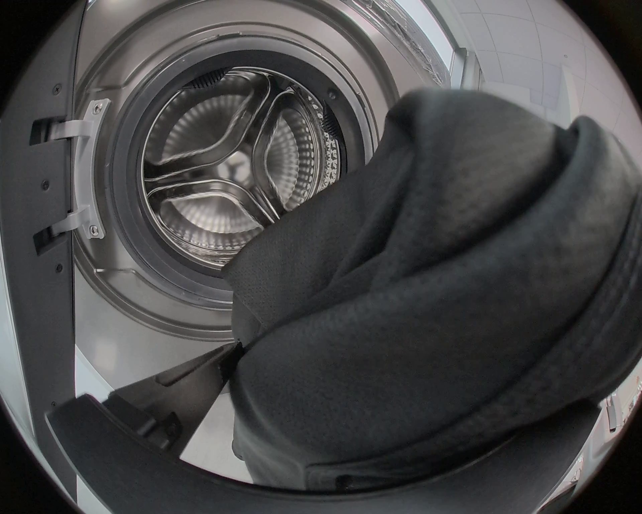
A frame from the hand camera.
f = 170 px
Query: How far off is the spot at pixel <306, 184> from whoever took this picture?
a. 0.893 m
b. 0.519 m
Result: b. 0.519 m
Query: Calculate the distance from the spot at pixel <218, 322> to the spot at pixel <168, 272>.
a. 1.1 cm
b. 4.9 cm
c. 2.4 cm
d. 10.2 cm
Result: d. 10.2 cm
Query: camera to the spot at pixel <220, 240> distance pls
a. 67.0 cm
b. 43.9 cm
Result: b. 43.9 cm
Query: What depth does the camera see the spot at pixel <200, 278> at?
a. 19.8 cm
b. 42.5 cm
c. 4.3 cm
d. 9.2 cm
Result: a. 19.8 cm
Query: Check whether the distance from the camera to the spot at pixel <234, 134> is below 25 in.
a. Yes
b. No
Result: a. Yes
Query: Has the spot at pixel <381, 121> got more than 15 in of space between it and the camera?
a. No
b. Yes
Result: a. No
